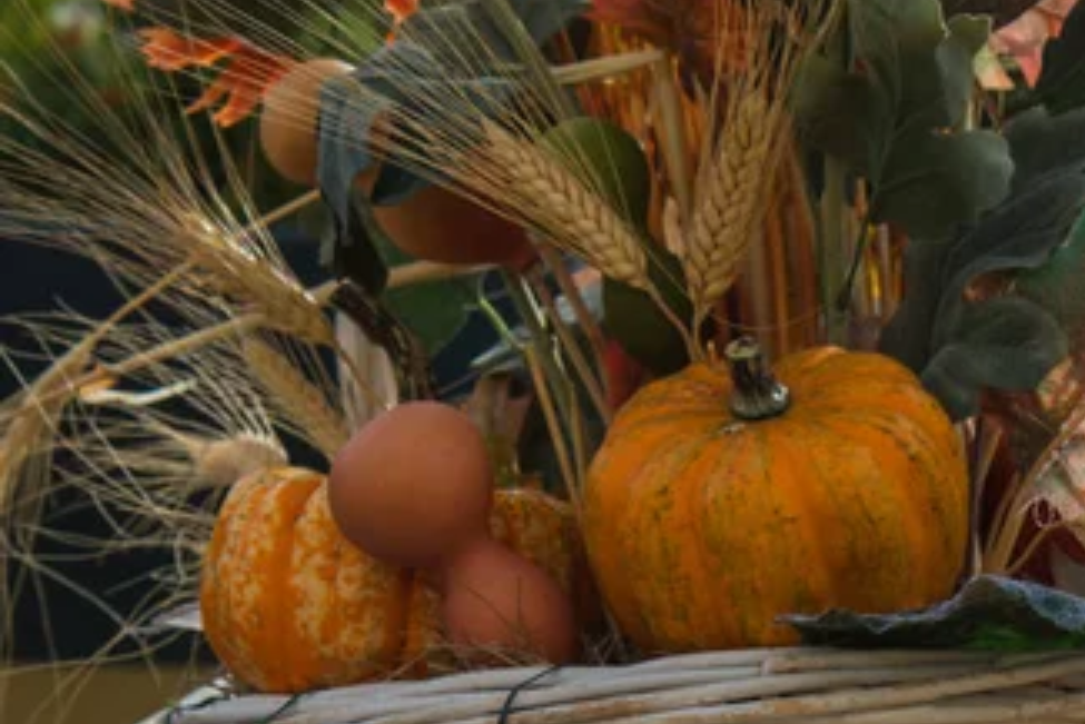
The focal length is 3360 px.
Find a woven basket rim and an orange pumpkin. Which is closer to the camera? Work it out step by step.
Woven basket rim: at (789, 695), depth ≈ 77.9 cm
Orange pumpkin: at (342, 592), depth ≈ 86.4 cm
Comparison: 77.9 < 86.4
Answer: woven basket rim
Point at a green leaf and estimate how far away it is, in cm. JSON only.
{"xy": [993, 622], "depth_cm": 77.1}
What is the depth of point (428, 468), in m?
0.833
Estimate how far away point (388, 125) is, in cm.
85.6
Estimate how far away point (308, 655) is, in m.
0.862
